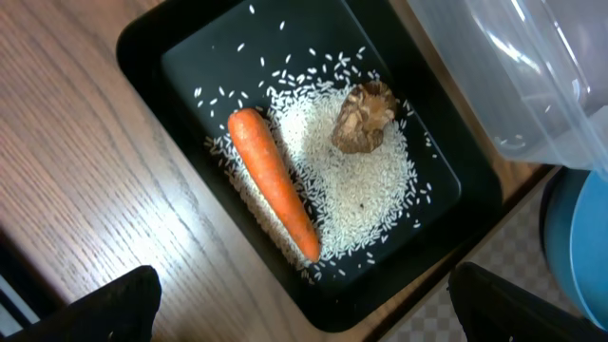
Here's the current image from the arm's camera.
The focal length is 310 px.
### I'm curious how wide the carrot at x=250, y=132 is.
~23 millimeters

